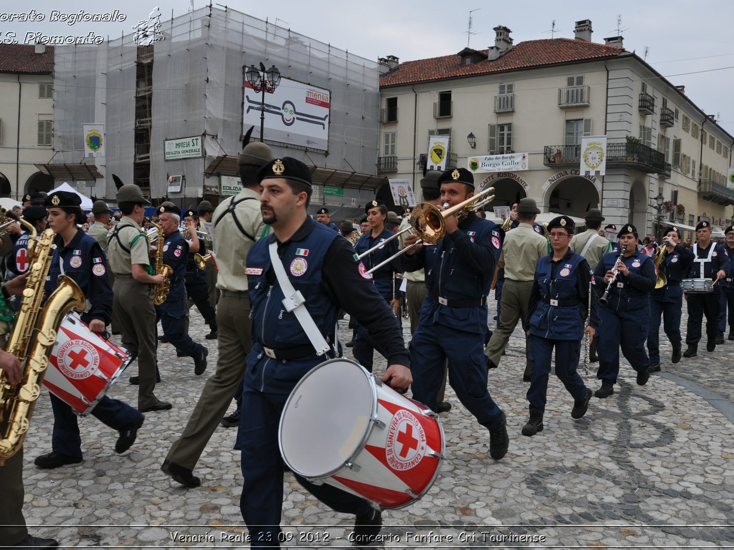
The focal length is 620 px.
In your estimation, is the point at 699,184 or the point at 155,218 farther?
the point at 699,184

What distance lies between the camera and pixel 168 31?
31.1 metres

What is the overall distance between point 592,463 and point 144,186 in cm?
3277

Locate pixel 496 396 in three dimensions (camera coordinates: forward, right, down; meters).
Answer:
(7.15, 1.48, 1.40)

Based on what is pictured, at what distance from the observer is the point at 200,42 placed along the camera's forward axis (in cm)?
3000

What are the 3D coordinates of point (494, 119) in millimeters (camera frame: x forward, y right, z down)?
(36858, 7564, -9195)

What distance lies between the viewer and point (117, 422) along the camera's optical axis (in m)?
4.69

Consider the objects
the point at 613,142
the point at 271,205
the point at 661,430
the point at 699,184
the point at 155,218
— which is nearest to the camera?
the point at 271,205

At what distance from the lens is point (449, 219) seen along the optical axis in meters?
4.49

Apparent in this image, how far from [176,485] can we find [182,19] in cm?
3103

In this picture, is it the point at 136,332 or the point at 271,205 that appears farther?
the point at 136,332

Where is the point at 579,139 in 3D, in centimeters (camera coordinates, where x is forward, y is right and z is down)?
(3420, 1166, -744)

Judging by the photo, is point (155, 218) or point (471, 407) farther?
point (155, 218)

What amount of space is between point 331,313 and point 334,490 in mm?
915

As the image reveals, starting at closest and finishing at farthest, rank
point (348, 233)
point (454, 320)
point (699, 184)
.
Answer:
1. point (454, 320)
2. point (348, 233)
3. point (699, 184)

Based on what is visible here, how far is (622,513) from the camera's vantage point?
13.6ft

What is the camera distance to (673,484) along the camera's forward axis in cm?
468

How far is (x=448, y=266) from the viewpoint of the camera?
4.87 m

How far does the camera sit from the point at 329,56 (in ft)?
119

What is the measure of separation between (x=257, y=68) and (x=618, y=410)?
29.6 meters

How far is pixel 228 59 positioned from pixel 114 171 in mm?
9723

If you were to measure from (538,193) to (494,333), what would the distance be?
2892 cm

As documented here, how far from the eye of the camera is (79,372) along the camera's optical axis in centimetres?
422
